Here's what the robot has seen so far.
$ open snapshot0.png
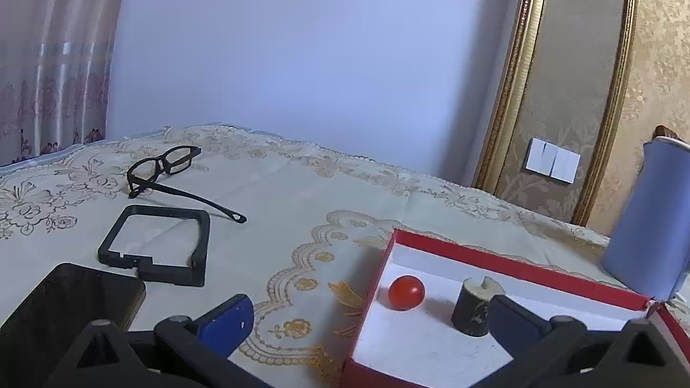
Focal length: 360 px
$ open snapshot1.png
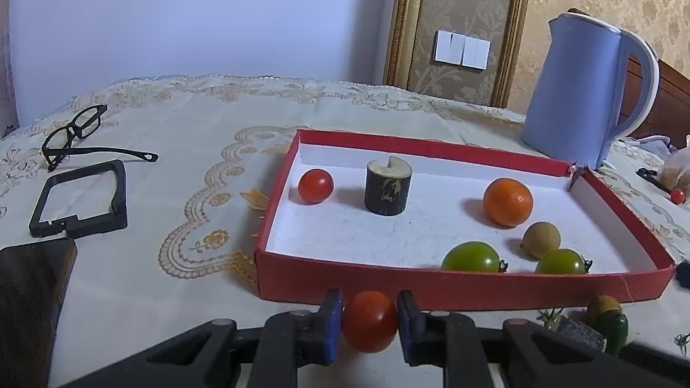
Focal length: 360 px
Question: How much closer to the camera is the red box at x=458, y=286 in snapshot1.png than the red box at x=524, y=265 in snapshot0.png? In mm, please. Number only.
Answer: 137

